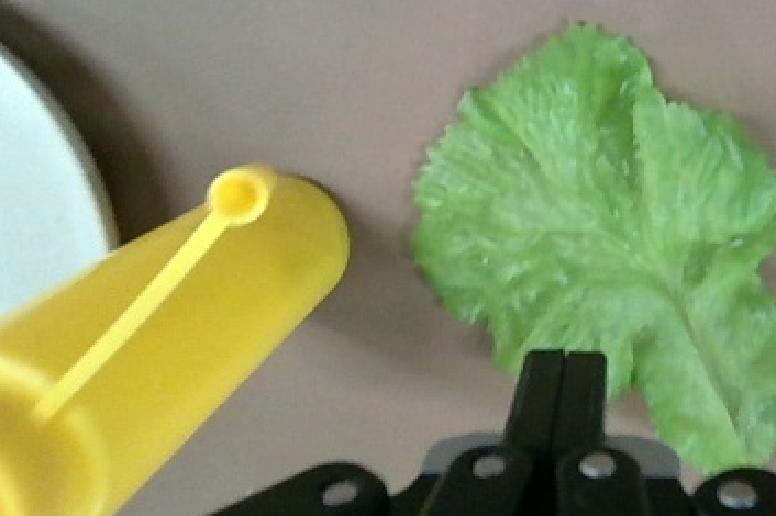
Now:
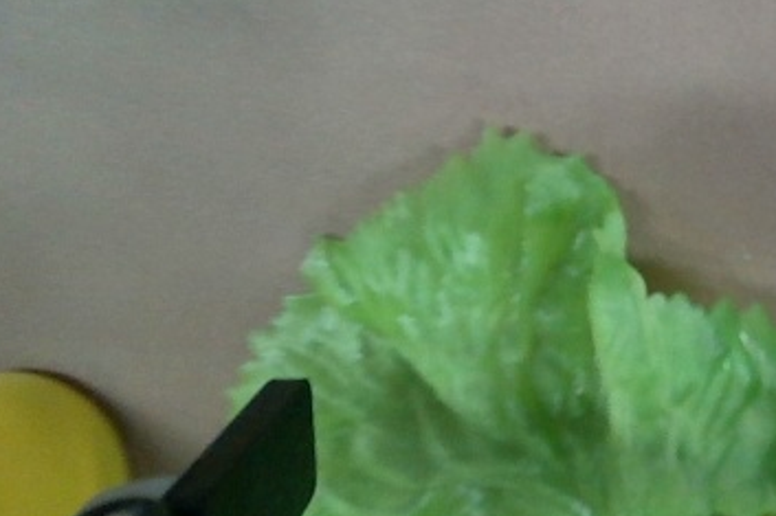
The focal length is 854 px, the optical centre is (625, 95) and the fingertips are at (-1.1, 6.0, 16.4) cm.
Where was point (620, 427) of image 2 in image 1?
[651, 184]
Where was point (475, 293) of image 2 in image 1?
[570, 111]
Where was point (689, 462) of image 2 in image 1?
[689, 203]
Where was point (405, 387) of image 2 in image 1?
[521, 174]
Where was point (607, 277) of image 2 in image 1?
[643, 99]
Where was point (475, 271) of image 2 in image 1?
[569, 98]
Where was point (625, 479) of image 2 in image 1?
[652, 217]
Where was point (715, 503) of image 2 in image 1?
[704, 230]
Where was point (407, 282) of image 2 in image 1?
[532, 104]
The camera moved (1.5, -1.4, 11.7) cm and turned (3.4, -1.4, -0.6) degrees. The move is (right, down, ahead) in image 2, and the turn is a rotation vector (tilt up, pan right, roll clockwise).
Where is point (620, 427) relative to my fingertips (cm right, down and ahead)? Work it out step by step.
Match in image 1: (651, 184)
Lens distortion: small
Corrected for the turn = (651, 184) rotated by (-3.4, 1.4, 0.6) degrees = (671, 236)
Shift in y = 236 - 427 = -191 px
Pixels from centre = 236 - 95 = 141 px
Depth = (focal length * move down - pixels from centre * move ahead) / shift = (854 * (-1.4) - 141 * 11.7) / (-191) = (-1195.6 - 1649.7) / (-191) = -2845.3 / (-191) = 14.9 cm
Right of the camera = (x - centre x) * depth / focal length = (620 - 625) * 14.9 / 854 = -0.1 cm
Down from the camera = (y - centre y) * depth / focal length = (427 - 95) * 14.9 / 854 = 5.8 cm
From the fingertips = (right, down, depth) - fingertips = (-0.1, 5.8, 14.9) - (-1.1, 6.0, 16.4) = (1.0, -0.2, -1.5) cm
Between the fingers? yes
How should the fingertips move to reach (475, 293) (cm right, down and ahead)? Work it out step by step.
Match in image 1: (570, 111)
Lens distortion: small
Corrected for the turn = (570, 111) rotated by (-3.4, 1.4, 0.6) degrees = (590, 161)
Shift in y = 161 - 293 = -132 px
Pixels from centre = 161 - 95 = 66 px
Depth = (focal length * move down - pixels from centre * move ahead) / shift = (854 * (-1.4) - 66 * 11.7) / (-132) = (-1195.6 - 772.2) / (-132) = -1967.8 / (-132) = 14.9 cm
Right of the camera = (x - centre x) * depth / focal length = (475 - 625) * 14.9 / 854 = -2.6 cm
Down from the camera = (y - centre y) * depth / focal length = (293 - 95) * 14.9 / 854 = 3.5 cm
From the fingertips = (right, down, depth) - fingertips = (-2.6, 3.5, 14.9) - (-1.1, 6.0, 16.4) = (-1.5, -2.5, -1.5) cm
Between the fingers? no
